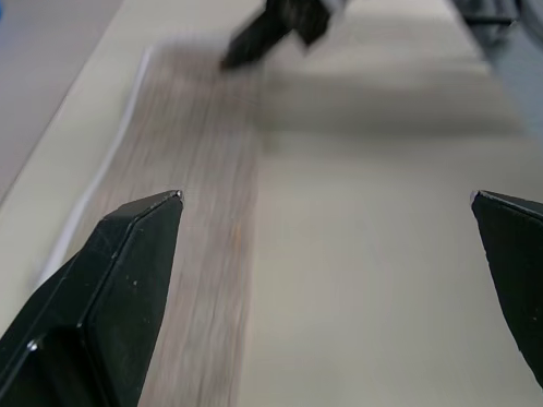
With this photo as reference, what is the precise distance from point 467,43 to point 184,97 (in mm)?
295

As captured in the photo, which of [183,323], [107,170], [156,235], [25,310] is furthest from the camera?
[107,170]

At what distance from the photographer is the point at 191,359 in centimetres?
22.7

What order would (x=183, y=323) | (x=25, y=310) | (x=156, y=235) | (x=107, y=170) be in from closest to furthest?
(x=25, y=310), (x=156, y=235), (x=183, y=323), (x=107, y=170)

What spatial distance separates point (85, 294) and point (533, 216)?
0.077m

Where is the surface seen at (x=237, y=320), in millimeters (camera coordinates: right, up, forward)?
(-19, -64, 241)

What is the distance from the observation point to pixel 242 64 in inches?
14.26

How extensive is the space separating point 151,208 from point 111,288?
22 mm

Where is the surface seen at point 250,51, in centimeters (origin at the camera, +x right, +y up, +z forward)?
(-1.7, 12.5, 34.9)

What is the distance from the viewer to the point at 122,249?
71mm

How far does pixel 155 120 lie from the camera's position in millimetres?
365

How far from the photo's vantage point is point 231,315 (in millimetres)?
242

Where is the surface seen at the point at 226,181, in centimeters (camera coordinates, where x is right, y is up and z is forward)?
(-3.2, 1.6, 31.0)

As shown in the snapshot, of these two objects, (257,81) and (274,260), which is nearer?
(274,260)

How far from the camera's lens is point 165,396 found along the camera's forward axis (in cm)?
21.6

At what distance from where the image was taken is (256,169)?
316 millimetres

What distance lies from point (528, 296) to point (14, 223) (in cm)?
32.7

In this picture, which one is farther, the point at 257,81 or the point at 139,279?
the point at 257,81

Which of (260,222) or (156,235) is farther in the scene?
(260,222)

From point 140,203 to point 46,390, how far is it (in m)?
0.041

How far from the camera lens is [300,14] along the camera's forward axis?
0.313m

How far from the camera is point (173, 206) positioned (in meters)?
0.098

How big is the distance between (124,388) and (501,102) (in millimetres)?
387
